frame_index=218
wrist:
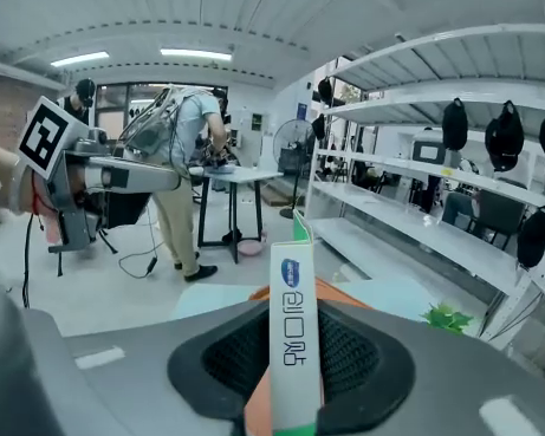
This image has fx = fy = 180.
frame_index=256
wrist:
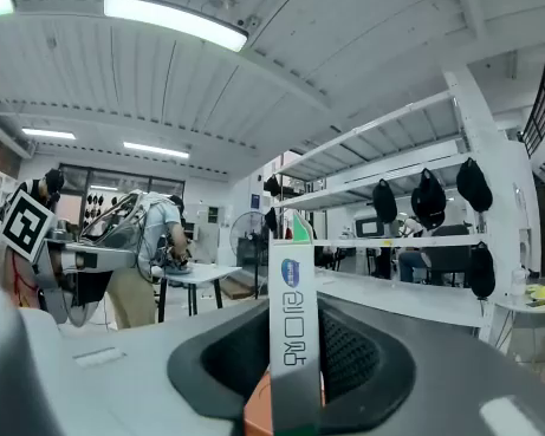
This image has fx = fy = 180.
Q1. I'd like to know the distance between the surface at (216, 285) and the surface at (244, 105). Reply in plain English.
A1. The surface at (216, 285) and the surface at (244, 105) sit about 2.38 m from each other.

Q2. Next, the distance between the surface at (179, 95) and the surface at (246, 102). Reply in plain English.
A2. The actual distance between the surface at (179, 95) and the surface at (246, 102) is close to 0.96 m.

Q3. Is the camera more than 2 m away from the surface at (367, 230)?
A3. no

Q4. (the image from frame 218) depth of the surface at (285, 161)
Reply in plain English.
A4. Relative to the camera, the surface at (285, 161) sits at a depth of 4.70 m.

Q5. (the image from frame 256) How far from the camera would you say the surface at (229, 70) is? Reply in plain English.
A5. The distance between the lens and the surface at (229, 70) is 1.70 m.

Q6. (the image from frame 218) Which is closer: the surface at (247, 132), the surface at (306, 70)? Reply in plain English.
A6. Comparing how far the surface at (247, 132) and the surface at (306, 70) are from the camera, the nearer is the surface at (306, 70).

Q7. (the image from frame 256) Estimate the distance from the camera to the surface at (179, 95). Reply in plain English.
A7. The camera depth at the surface at (179, 95) is 2.06 m.

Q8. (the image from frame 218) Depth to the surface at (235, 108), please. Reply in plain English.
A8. The surface at (235, 108) sits 4.09 m from the camera.

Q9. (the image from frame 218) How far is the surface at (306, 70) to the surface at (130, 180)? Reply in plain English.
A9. The surface at (306, 70) and the surface at (130, 180) are 4.10 m apart.

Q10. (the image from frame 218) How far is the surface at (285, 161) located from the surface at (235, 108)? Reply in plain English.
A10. The surface at (285, 161) and the surface at (235, 108) are 1.91 m apart.

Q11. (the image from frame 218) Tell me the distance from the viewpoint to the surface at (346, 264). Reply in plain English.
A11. From the lens, the surface at (346, 264) is about 1.61 m away.

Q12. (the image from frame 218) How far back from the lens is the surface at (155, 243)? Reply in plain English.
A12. The photo places the surface at (155, 243) at a depth of 1.69 m.

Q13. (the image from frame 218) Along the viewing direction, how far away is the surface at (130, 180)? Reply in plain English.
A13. The surface at (130, 180) has a depth from the camera of 0.17 m.

